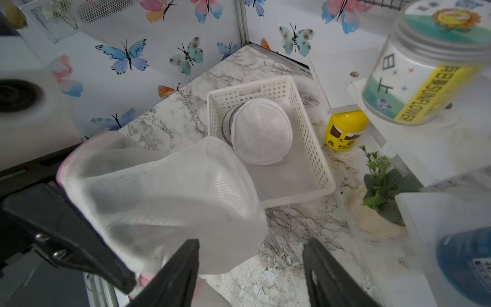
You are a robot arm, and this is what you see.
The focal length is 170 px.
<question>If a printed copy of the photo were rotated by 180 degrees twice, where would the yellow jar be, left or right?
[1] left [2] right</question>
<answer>[2]</answer>
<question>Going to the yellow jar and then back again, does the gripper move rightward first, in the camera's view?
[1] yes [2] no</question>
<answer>[1]</answer>
